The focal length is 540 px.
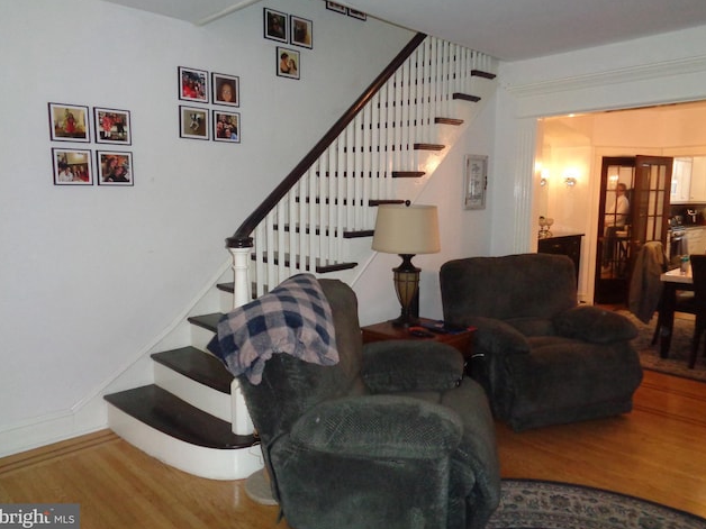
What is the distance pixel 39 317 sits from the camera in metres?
2.91

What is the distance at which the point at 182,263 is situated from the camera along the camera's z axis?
3453 millimetres

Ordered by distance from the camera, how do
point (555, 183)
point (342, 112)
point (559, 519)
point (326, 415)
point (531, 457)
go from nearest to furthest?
1. point (326, 415)
2. point (559, 519)
3. point (531, 457)
4. point (342, 112)
5. point (555, 183)

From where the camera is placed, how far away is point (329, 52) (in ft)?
13.5

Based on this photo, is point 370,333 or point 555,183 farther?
point 555,183

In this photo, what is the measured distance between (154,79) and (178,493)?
2273 millimetres

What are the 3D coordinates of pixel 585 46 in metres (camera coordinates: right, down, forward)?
(1.63, -1.53, 3.80)

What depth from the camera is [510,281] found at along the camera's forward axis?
150 inches

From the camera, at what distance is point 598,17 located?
3.14 m

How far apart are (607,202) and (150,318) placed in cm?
555

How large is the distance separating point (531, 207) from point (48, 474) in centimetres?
370

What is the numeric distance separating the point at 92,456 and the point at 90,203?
1.36 meters

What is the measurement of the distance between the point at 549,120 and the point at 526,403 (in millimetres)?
3696

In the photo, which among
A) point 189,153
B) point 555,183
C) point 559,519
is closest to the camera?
point 559,519

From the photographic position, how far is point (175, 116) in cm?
329

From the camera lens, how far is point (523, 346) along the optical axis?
122 inches

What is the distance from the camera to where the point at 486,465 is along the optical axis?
6.29 feet

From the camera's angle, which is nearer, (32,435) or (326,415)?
(326,415)

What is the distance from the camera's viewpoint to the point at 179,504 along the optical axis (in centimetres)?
241

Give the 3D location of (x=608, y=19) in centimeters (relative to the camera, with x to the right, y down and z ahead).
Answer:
(151, -144, 319)

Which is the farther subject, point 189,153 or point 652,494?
point 189,153

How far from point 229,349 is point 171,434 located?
1062 mm

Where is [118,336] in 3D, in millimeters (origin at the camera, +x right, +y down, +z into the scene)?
(-1399, 429, 3231)
